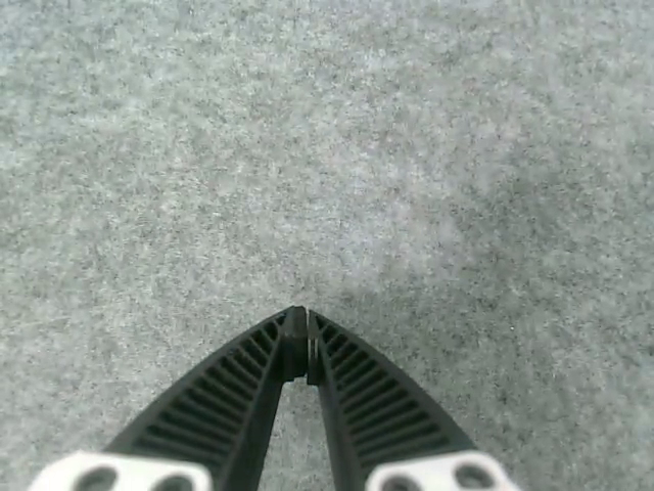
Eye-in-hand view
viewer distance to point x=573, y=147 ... 18.5cm
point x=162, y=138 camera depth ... 17.8cm
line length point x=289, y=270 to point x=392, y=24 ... 11.8cm
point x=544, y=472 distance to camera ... 14.9cm
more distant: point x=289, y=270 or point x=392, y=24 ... point x=392, y=24
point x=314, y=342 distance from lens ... 11.6cm
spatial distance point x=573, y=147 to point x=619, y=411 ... 10.0cm
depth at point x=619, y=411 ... 15.5cm
